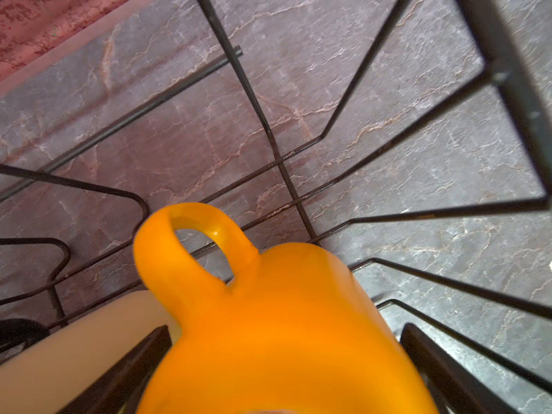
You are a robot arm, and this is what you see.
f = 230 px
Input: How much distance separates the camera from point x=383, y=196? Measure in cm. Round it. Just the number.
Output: 16
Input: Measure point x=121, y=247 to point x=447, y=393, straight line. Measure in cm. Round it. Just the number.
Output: 21
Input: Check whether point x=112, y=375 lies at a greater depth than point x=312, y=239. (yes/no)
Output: no
